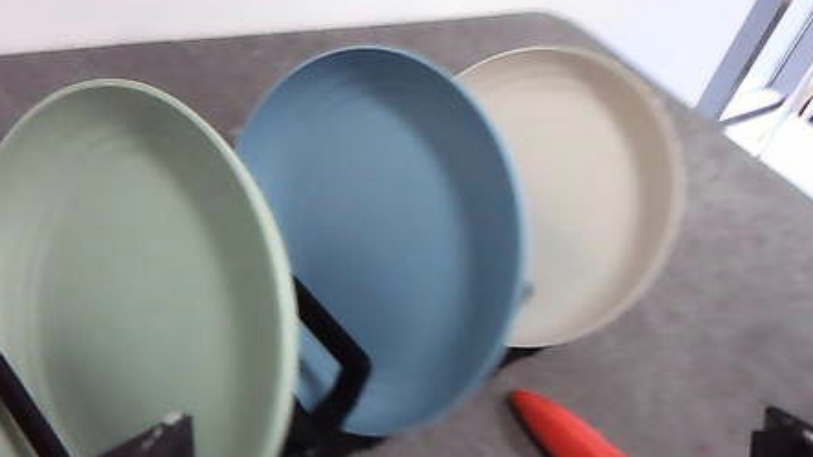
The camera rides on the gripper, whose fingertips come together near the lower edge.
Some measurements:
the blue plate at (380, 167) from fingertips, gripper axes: 5 cm to the left, 4 cm down, 33 cm forward
